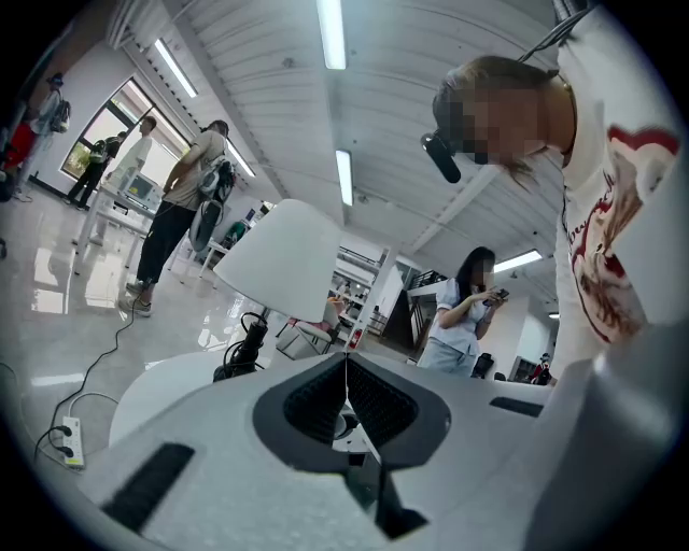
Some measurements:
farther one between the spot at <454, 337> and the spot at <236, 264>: the spot at <454, 337>
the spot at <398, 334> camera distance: 5.6 metres
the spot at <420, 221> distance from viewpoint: 3.0 metres
